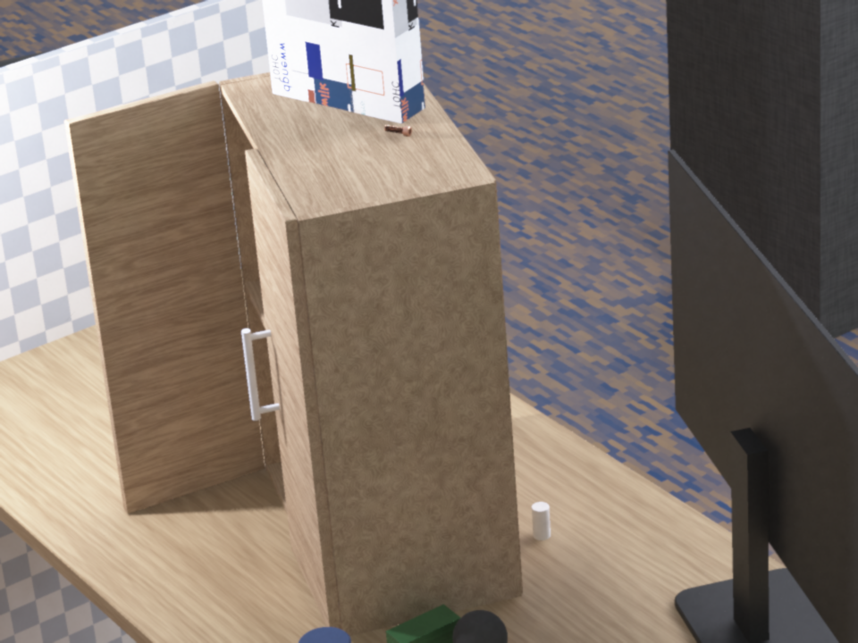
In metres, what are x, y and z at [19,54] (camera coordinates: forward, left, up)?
(7.256, 1.124, 0.732)

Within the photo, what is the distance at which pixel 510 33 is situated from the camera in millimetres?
7144

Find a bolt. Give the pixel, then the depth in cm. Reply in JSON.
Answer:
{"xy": [399, 129], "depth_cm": 316.1}

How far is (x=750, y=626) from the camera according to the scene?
124.84 inches

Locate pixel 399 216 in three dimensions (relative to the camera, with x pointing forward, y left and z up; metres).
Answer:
(3.022, 0.034, 0.120)

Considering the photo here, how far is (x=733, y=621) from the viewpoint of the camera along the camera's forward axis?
3227mm

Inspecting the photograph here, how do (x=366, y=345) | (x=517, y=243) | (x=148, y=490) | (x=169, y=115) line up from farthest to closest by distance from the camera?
1. (x=517, y=243)
2. (x=148, y=490)
3. (x=169, y=115)
4. (x=366, y=345)

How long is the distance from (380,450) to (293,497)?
8.72 inches

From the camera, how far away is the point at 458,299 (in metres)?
3.095

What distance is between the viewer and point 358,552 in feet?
10.563

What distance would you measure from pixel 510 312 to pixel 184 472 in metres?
2.309

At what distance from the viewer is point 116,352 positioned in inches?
135.14

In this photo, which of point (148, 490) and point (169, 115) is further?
point (148, 490)

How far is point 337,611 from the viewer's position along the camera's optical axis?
3259 millimetres

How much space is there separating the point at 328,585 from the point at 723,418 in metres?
0.523

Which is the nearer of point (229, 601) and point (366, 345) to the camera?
point (366, 345)

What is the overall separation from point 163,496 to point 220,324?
0.842ft

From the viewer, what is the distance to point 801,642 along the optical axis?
3.180 metres
